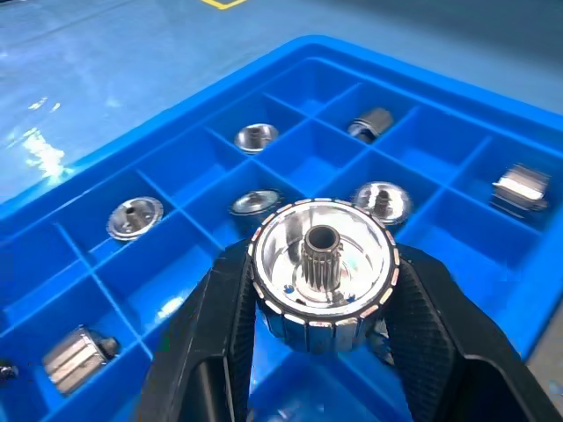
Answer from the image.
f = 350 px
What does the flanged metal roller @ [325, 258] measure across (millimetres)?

34 mm

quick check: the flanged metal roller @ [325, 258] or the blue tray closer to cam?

the flanged metal roller

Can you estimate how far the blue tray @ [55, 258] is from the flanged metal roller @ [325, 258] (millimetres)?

180 mm

